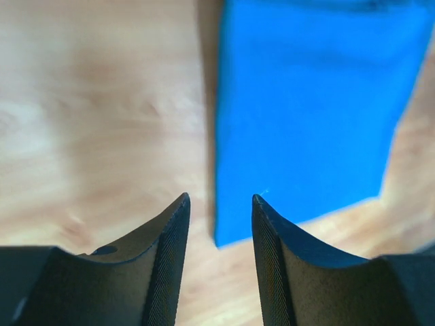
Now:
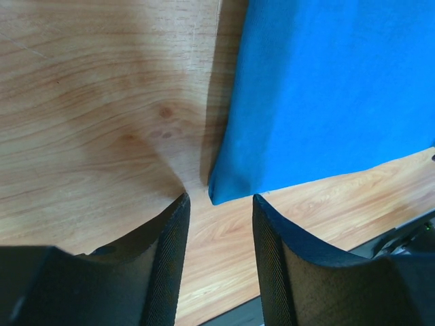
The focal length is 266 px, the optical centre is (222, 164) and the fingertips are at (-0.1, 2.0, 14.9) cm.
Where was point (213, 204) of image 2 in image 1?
[217, 249]
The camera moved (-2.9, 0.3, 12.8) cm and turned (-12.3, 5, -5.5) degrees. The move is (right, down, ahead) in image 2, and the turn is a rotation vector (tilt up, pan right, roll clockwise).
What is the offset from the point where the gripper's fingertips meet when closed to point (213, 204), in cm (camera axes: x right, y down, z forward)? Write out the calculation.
Match in image 1: (217, 249)
Lens distortion: small
With the camera's turn undone = (217, 249) rotated by (12.3, -5, 5.5) degrees = (189, 188)
Disparity in x = 189 - 213 = -24 px
Pixels from centre = 189 - 222 = -33 px
Depth = (focal length * move right - pixels from centre * move ahead) / disparity = (266 * (-2.9) - (-33) * 12.8) / (-24) = (-771.4 - (-422.4)) / (-24) = -349 / (-24) = 14.5 cm
Right of the camera = (x - centre x) * depth / focal length = (213 - 222) * 14.5 / 266 = -0.5 cm
Down from the camera = (y - centre y) * depth / focal length = (204 - 164) * 14.5 / 266 = 2.2 cm
From the fingertips = (right, down, depth) - fingertips = (-0.5, 2.2, 14.5) - (-0.1, 2.0, 14.9) = (-0.4, 0.2, -0.4) cm
Between the fingers? yes
